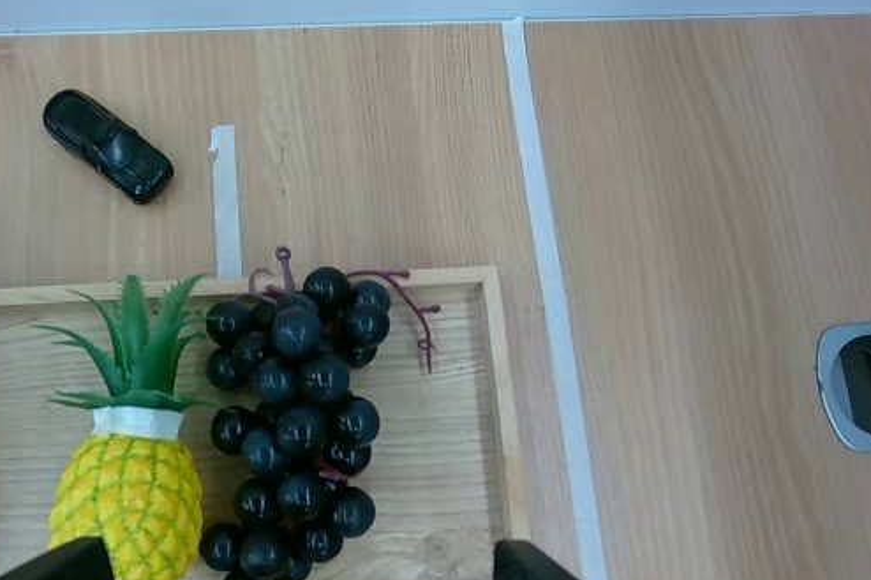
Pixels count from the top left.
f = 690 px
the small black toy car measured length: 7cm.
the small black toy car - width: 3cm.
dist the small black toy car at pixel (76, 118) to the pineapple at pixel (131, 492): 19cm.
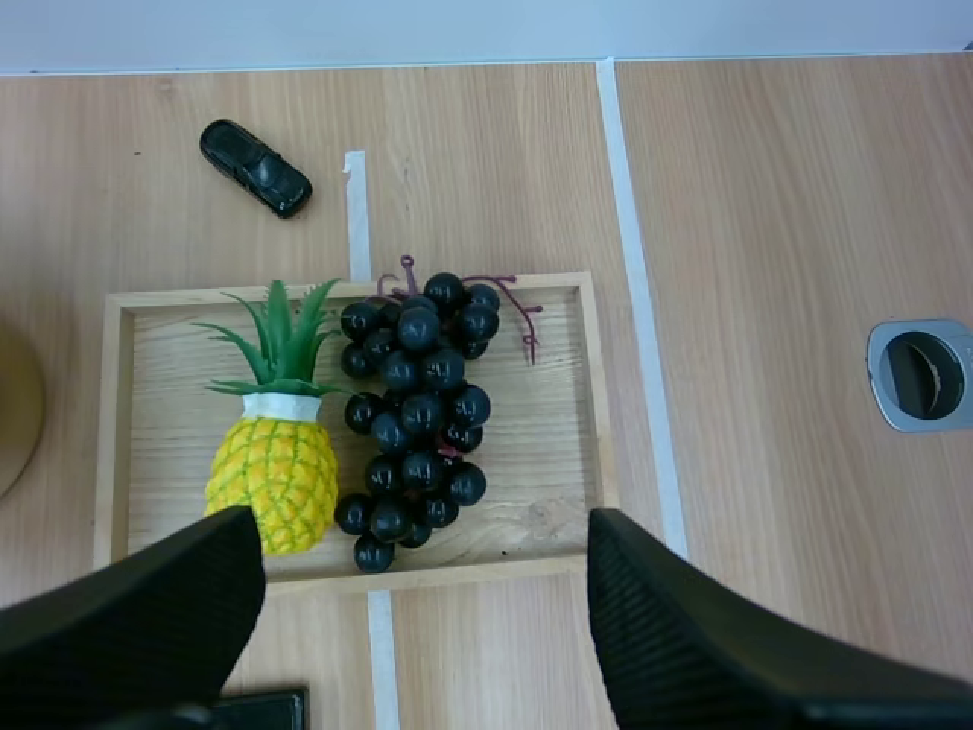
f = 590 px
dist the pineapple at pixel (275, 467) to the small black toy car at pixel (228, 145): 19cm.
